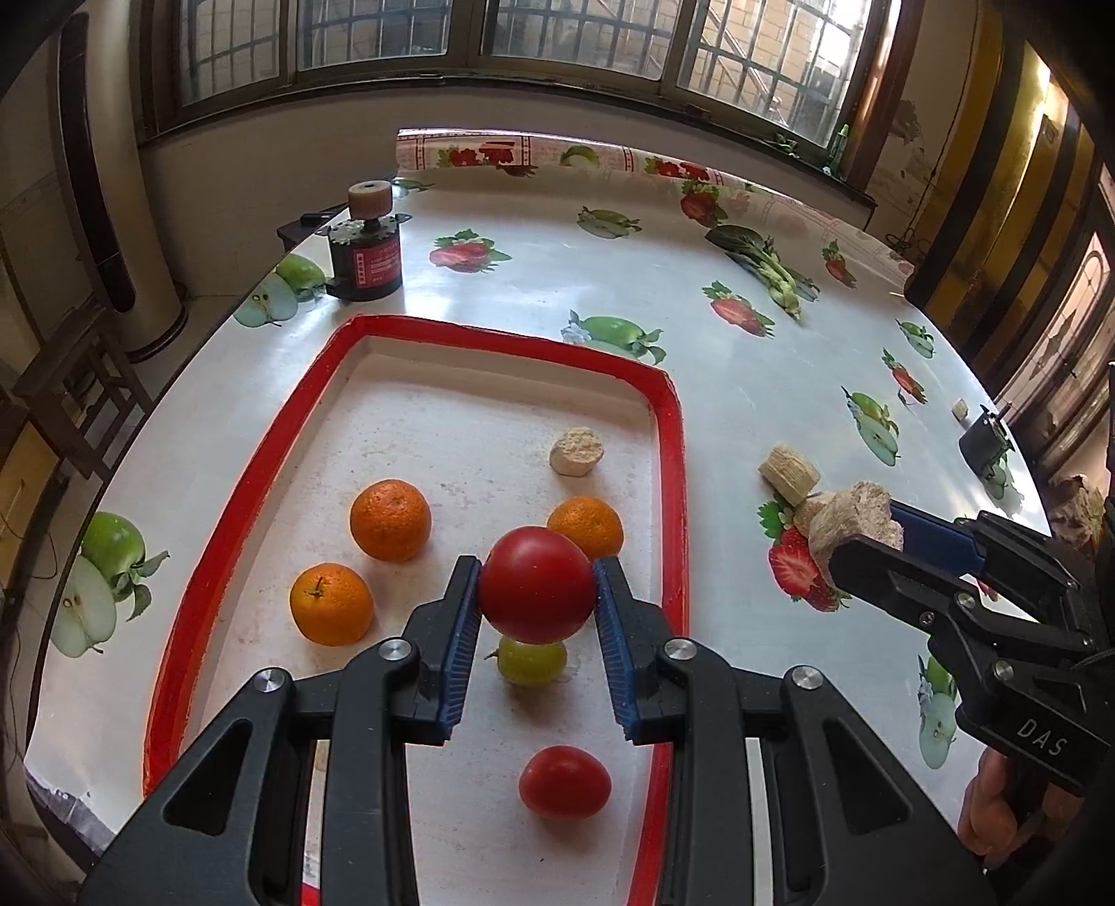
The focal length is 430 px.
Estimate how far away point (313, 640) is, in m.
0.145
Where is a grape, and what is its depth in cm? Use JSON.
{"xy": [524, 665], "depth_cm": 14.9}
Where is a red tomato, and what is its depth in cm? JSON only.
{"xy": [536, 592], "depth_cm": 10.2}
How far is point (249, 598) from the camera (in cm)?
16.1
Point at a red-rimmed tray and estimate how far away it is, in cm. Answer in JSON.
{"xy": [191, 631], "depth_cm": 12.8}
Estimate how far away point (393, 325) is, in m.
0.249
